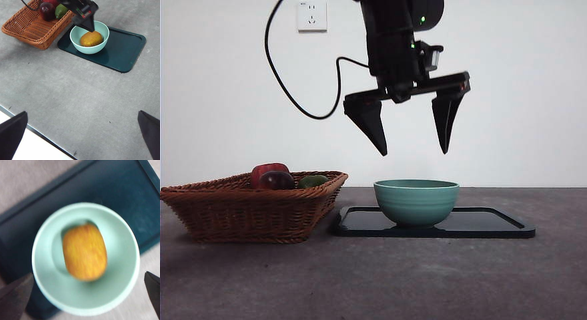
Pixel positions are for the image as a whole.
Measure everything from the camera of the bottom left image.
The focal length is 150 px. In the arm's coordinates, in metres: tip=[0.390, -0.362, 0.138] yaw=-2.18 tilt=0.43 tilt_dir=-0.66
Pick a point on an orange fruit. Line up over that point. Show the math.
Orange fruit: pixel (85, 252)
Where the gripper would land: (89, 268)
Offset right in the picture ≈ -0.006 m
Offset up in the picture ≈ 0.019 m
Picture right, in the arm's axes = (cos(yaw), sin(yaw)) = (cos(-2.18), sin(-2.18)) = (-0.572, -0.820)
Picture up, in the arm's axes = (-sin(yaw), cos(yaw)) = (0.820, -0.572)
Move = offset right · picture right + offset up · picture up = -0.006 · (-0.572, -0.820) + 0.019 · (0.820, -0.572) = (0.019, -0.006) m
New position = tip + move = (0.390, -0.362) + (0.019, -0.006) = (0.409, -0.368) m
Length of the move = √(0.019² + (-0.006)²) = 0.01992 m
Already lined up (within 0.02 m)? 0.01992 < 0.02, so yes
